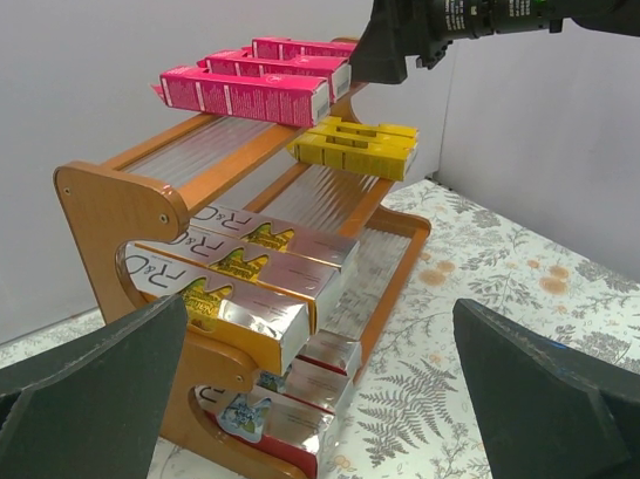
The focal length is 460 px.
> By how much, and which way, is the magenta carton at (293, 101) off to the side of the gripper (centimeters)? Format: JSON Use signs: + is left.
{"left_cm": 2.5}
> Give the horizontal offset in the image from the fingertips to the yellow toothpaste box at (254, 319). (in centimeters) Format: JSON Count left as positive.
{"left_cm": 4.9}
> Determine the axial distance between the fingertips and the magenta carton at (293, 101). (in centimeters) Format: JSON
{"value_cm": 26.8}
